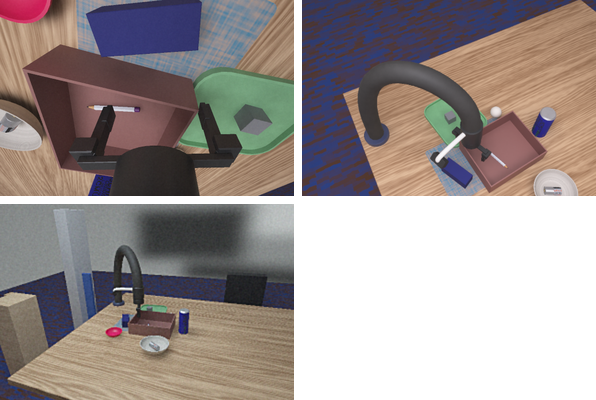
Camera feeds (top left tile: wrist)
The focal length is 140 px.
Operator: What is the depth gap between the gripper fingertips and the battery @ <9, 123>, along the approach direction only (cm)?
Robot: Ignoring sideways offset, the battery @ <9, 123> is ahead of the fingertips along the gripper's pointing direction by 4.3 centimetres.
Operator: Measured only along the gripper's pointing direction, how far away from the fingertips is the bowl @ <23, 132> (cm)?
Robot: Ignoring sideways offset, the bowl @ <23, 132> is ahead of the fingertips along the gripper's pointing direction by 6.5 centimetres.
Operator: lateral offset of the block @ <147, 27> from the gripper fingers (cm)?
Robot: The side offset from the fingertips to the block @ <147, 27> works out to 0.7 centimetres to the left.
Operator: What about the bin @ <113, 77>, within 3 centimetres of the jaw tips?
Robot: no
Operator: How far in front of the end effector tip, along its axis, is the block @ <147, 27> (cm)?
Robot: The along-axis distance from the fingertips to the block @ <147, 27> works out to 2.0 centimetres.
Operator: How far must the arm move sideways so the gripper is aligned with the battery @ <9, 123> (cm)?
Robot: The horizontal offset in the image from the tool tip to the battery @ <9, 123> is 25.8 centimetres to the left.
